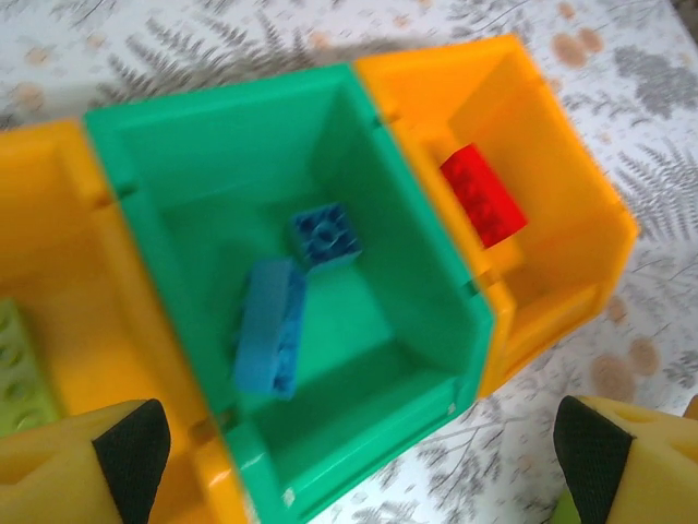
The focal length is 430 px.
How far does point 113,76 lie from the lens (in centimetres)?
24.7

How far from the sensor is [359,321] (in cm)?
24.7

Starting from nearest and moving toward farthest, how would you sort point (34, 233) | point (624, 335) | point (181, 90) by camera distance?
1. point (34, 233)
2. point (181, 90)
3. point (624, 335)

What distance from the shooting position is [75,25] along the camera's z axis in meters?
0.25

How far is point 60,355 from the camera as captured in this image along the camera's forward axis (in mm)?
194

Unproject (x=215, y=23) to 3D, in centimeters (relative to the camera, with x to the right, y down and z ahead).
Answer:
(-9.2, -16.0, 28.1)

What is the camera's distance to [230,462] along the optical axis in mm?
137

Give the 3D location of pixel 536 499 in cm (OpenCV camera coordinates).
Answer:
(11.0, 14.2, 25.2)

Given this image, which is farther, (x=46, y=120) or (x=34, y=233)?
(x=46, y=120)

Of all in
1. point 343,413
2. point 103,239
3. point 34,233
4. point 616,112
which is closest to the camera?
point 103,239

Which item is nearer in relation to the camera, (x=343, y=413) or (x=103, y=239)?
(x=103, y=239)

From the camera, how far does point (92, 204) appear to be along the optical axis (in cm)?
14.8

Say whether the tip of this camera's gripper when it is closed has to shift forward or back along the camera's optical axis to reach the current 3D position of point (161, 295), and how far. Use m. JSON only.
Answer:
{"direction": "forward", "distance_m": 0.051}

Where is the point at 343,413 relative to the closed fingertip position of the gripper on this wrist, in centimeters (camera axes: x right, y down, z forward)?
(-0.7, 4.6, 13.2)

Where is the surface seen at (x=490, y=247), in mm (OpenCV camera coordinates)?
(91, -10, 280)

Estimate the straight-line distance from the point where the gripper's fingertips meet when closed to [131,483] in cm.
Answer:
4.7

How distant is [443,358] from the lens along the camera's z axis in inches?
8.45

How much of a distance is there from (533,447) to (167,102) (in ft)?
0.90

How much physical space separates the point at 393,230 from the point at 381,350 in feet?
0.25

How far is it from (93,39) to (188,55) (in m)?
0.05

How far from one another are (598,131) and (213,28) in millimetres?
332

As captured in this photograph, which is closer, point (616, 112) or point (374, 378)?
point (374, 378)

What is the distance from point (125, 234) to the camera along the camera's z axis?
0.486 feet

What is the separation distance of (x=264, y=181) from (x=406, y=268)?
10.2 cm

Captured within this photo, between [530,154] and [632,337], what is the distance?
6.54 inches

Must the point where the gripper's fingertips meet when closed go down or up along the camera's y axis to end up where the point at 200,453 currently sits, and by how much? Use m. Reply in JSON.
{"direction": "down", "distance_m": 0.027}

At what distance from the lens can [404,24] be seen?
340 millimetres
